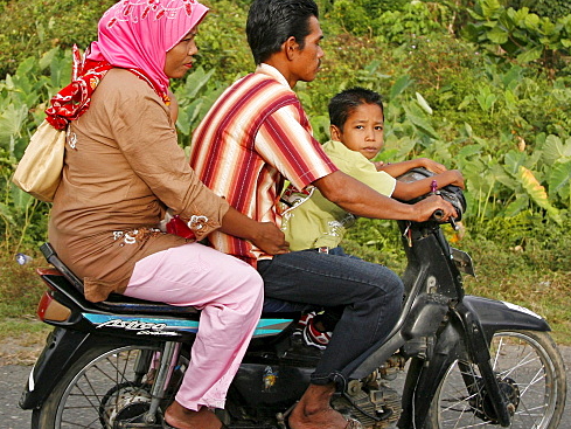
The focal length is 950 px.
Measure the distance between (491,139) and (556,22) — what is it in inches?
306

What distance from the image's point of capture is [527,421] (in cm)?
416

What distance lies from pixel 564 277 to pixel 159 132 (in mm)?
4873

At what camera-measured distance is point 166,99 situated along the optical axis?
3156 millimetres

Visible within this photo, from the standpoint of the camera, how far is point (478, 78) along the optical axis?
14.5 m

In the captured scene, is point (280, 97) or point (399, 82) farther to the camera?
point (399, 82)

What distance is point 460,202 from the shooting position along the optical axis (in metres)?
3.63

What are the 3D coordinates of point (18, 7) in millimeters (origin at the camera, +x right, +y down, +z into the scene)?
(-3588, -2769, 12334)

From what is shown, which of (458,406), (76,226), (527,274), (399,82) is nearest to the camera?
(76,226)

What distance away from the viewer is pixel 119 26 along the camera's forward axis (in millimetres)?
3055

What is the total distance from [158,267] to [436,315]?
1145 millimetres

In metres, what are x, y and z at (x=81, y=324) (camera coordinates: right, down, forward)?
(-0.70, 0.37, 3.22)

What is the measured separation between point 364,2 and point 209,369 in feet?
73.0

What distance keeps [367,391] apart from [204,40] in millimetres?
9493

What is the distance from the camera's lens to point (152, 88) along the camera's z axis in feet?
10.1

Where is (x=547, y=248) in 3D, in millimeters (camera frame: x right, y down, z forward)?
(2028, 253, 7641)

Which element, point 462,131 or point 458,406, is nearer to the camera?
point 458,406

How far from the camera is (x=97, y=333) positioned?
3.28 metres

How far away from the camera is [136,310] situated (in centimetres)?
324

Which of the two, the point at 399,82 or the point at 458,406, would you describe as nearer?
the point at 458,406

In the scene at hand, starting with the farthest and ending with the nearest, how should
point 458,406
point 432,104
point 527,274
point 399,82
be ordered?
point 432,104
point 399,82
point 527,274
point 458,406

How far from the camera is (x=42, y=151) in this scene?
3.16m

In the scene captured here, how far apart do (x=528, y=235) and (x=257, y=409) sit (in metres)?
4.75
